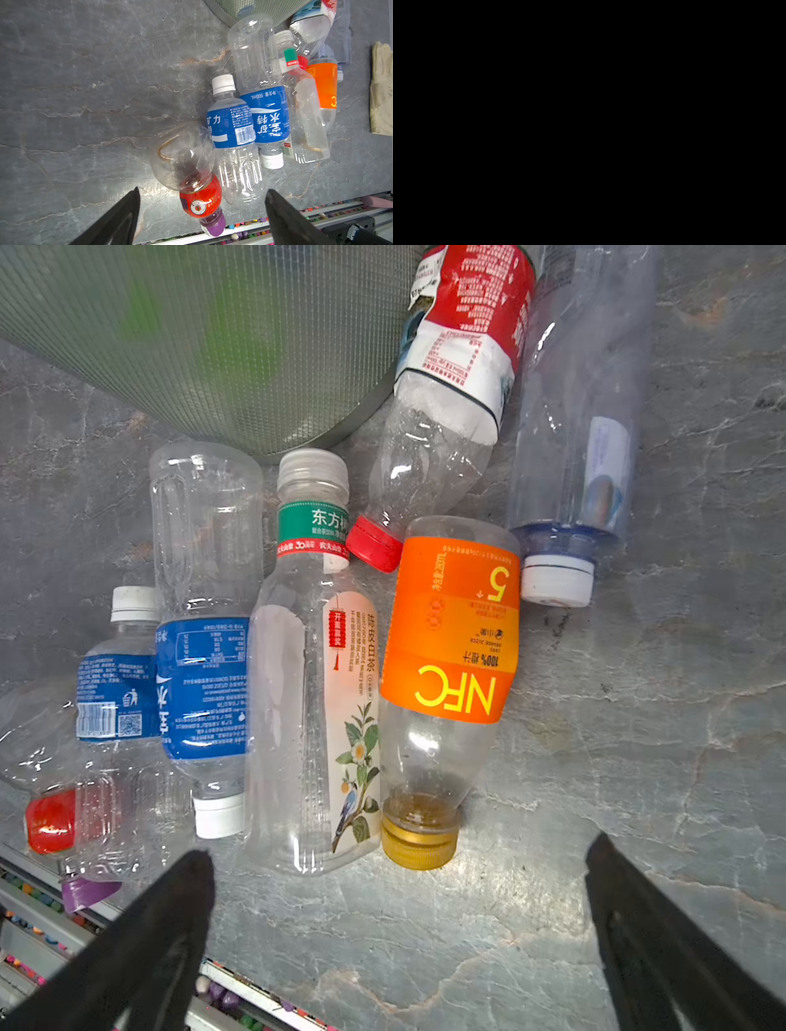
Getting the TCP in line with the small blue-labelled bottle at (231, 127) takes 0.040 m to the right and 0.006 m up.
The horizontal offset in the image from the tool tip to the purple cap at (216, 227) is 0.023 m to the right.
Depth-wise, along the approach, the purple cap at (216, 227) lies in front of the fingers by 0.038 m.
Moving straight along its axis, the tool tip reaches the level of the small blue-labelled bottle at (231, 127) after 0.084 m.
